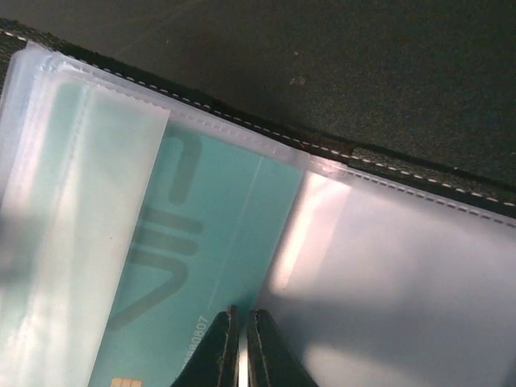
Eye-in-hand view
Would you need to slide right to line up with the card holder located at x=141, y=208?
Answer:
no
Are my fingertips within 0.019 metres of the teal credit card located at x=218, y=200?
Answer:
no
